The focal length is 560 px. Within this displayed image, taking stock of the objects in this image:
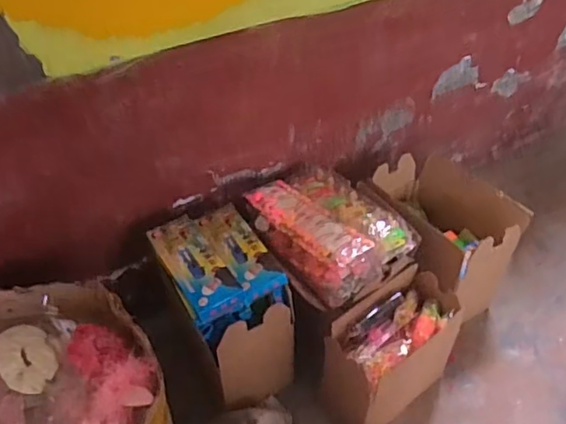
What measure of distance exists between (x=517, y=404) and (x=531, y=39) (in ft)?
2.566

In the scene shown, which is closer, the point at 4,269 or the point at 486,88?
the point at 4,269

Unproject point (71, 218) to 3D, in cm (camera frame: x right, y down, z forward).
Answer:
(-31.4, 1.0, 82.7)

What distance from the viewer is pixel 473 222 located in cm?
103.4

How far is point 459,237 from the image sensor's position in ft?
3.478

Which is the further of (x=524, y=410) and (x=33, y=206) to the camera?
(x=524, y=410)

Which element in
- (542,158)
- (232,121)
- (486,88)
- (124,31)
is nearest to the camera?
(124,31)

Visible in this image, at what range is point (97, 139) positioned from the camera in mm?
767

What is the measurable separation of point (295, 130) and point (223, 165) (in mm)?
147

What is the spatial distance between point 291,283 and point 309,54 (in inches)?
13.95

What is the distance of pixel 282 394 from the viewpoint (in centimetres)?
91.7

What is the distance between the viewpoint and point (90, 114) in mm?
735

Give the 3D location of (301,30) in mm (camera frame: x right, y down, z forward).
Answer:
(27, -271, 838)

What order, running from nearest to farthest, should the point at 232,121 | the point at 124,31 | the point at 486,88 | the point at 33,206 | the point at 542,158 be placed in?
the point at 124,31, the point at 33,206, the point at 232,121, the point at 486,88, the point at 542,158

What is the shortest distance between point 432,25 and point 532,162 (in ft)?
1.991

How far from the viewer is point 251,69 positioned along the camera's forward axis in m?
0.824

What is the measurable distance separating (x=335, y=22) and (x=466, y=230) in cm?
45.7

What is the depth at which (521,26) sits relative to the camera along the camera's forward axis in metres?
1.193

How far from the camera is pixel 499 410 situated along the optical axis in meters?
0.915

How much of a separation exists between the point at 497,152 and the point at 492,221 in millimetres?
506

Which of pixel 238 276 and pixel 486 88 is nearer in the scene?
pixel 238 276

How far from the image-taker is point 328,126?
1.012m

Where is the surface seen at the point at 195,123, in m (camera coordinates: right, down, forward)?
(-0.129, -0.130, 0.825)
